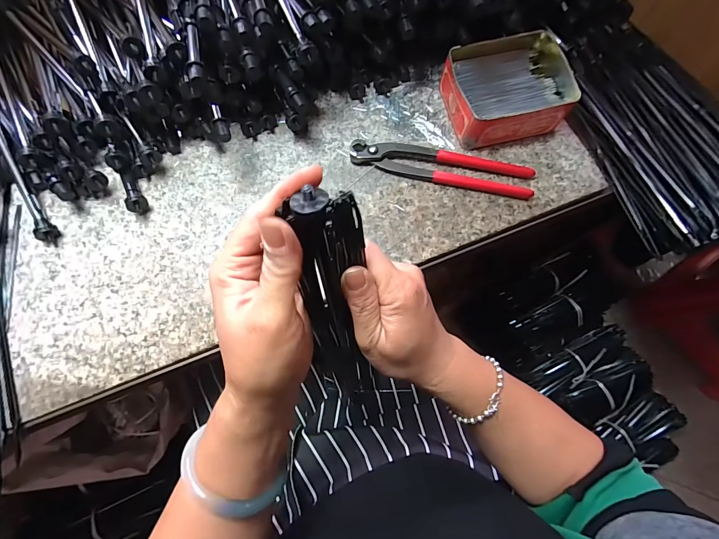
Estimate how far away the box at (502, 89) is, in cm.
38.2
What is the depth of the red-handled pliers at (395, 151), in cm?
37.4
